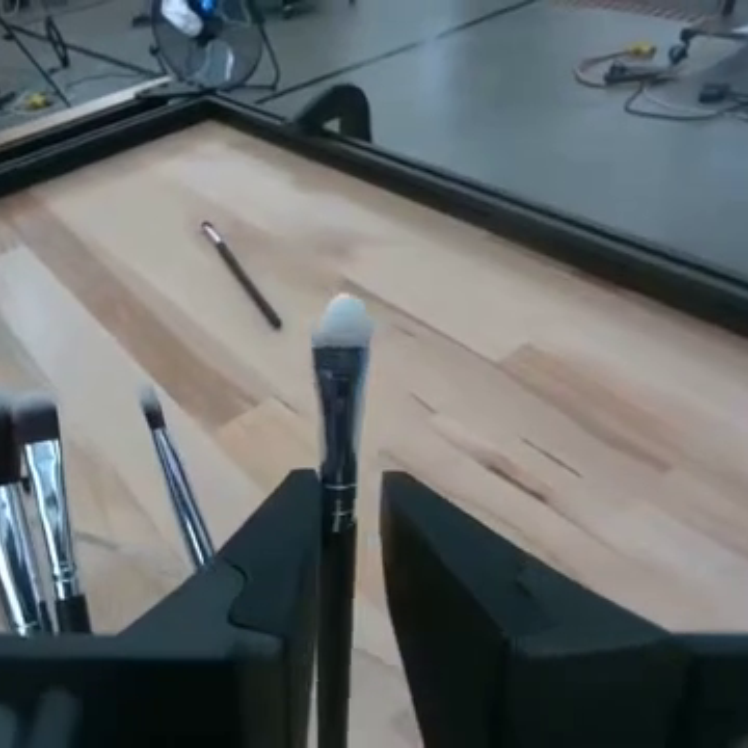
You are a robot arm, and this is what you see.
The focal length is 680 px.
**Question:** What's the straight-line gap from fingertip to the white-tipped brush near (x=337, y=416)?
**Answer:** I estimate 15 mm.

